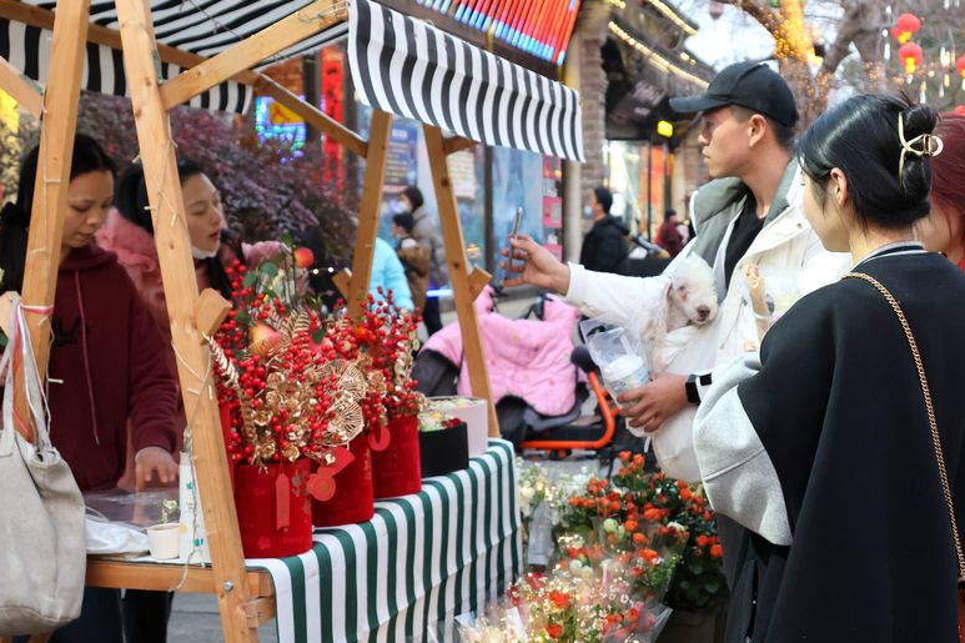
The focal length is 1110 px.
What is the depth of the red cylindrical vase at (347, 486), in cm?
311.1
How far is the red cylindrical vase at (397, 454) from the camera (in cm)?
346.1
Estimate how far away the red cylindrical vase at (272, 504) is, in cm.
278.1
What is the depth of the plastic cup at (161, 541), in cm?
280.9
